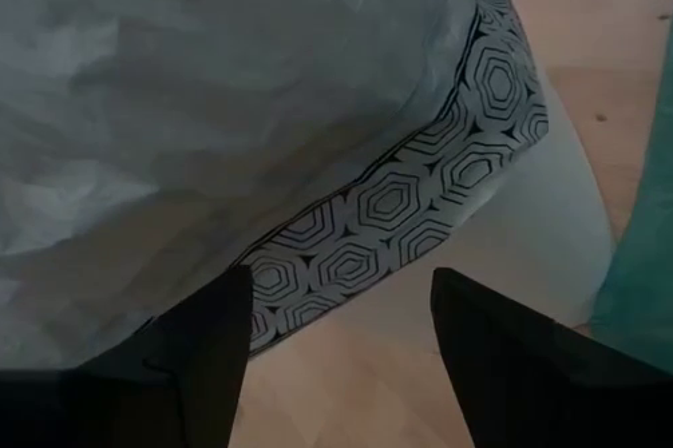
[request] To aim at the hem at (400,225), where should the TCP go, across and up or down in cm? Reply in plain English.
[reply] Correction is 1.5 cm right and 1.6 cm up.
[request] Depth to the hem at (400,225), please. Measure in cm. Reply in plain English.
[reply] It's 10.6 cm away.
